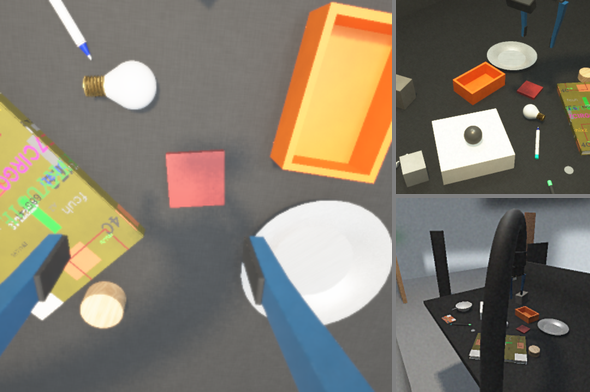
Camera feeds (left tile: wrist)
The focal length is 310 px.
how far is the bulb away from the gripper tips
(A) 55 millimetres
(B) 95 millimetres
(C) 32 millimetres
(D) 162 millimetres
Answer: D
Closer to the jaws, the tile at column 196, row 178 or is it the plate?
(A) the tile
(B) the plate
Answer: A
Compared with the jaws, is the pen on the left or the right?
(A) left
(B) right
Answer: A
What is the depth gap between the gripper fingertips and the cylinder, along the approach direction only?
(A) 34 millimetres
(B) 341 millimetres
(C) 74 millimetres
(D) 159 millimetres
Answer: D
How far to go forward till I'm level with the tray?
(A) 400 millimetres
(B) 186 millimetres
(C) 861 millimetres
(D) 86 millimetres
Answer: B
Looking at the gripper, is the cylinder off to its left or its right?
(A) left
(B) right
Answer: A
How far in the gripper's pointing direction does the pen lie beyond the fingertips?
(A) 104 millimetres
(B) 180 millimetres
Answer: B
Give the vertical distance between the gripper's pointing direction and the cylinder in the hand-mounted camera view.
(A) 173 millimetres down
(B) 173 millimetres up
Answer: A
